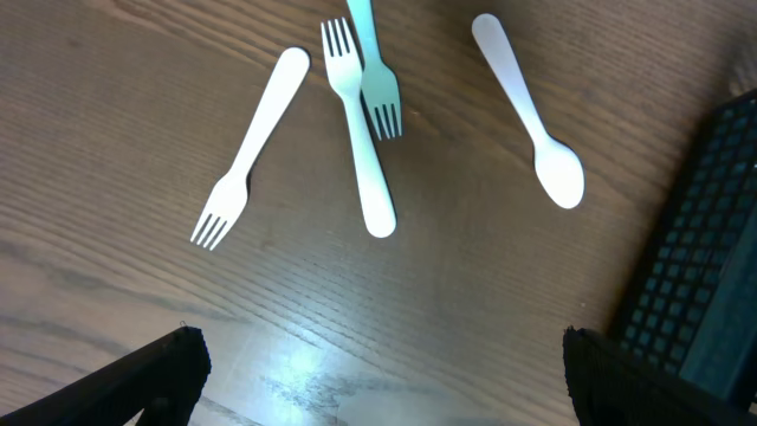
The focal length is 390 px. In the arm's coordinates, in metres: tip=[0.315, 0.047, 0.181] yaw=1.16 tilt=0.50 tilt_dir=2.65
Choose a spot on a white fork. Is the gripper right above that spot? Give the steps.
White fork: pixel (225, 206)
Spot straight below the gripper: (369, 268)
Error right in the image ≈ -0.106 m
Error up in the image ≈ 0.046 m
Image right, in the arm's axes = (cos(yaw), sin(yaw)) = (cos(1.16), sin(1.16)) = (0.399, 0.917)
Image up, in the arm's axes = (-sin(yaw), cos(yaw)) = (-0.917, 0.399)
Move = error right × image right + error up × image up = -0.106 × (0.399, 0.917) + 0.046 × (-0.917, 0.399) = (-0.084, -0.079) m
Goal = tip + move = (0.315, 0.047) + (-0.084, -0.079) = (0.231, -0.032) m
Length of the move = √((-0.084)² + (-0.079)²) = 0.115 m
Lined up (within 0.02 m)? 0.115 ≥ 0.02, so no
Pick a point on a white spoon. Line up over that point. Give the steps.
White spoon: pixel (558, 167)
Spot straight below the gripper: (369, 268)
Error right in the image ≈ 0.141 m
Error up in the image ≈ 0.077 m
Image right, in the arm's axes = (cos(yaw), sin(yaw)) = (cos(1.16), sin(1.16)) = (0.399, 0.917)
Image up, in the arm's axes = (-sin(yaw), cos(yaw)) = (-0.917, 0.399)
Move = error right × image right + error up × image up = 0.141 × (0.399, 0.917) + 0.077 × (-0.917, 0.399) = (-0.014, 0.160) m
Goal = tip + move = (0.315, 0.047) + (-0.014, 0.160) = (0.301, 0.207) m
Length of the move = √((-0.014)² + 0.160²) = 0.161 m
Lined up to begin with (within 0.02 m)? 0.161 ≥ 0.02, so no
